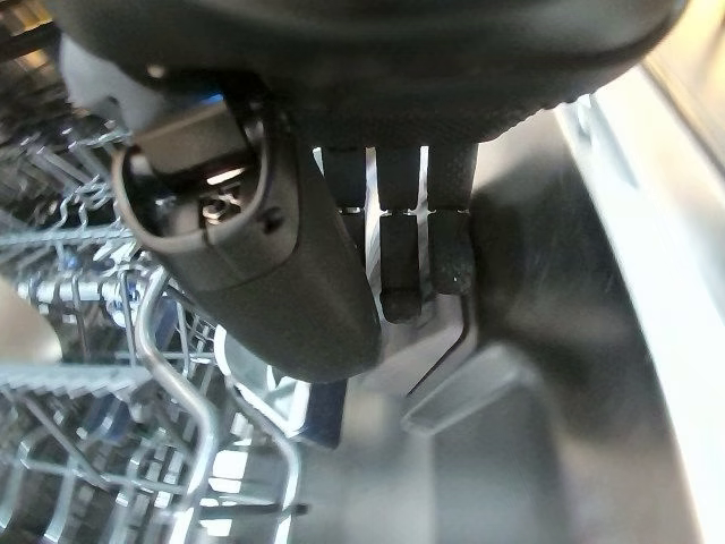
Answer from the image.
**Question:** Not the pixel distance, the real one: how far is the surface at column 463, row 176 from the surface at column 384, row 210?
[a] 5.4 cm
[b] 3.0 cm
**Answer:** [b]

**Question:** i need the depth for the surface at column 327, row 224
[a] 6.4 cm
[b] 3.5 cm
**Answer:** [a]

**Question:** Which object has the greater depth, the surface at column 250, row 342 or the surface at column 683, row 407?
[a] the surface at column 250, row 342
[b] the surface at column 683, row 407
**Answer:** [b]

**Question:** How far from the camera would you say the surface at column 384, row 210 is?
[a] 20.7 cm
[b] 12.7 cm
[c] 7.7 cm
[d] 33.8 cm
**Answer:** [b]

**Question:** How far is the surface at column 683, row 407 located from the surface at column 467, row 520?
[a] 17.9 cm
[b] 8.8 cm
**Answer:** [b]

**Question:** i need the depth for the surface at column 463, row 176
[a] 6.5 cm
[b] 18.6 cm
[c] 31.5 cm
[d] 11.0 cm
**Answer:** [d]

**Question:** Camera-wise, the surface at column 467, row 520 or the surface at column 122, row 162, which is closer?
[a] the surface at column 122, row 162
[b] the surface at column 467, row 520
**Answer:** [a]

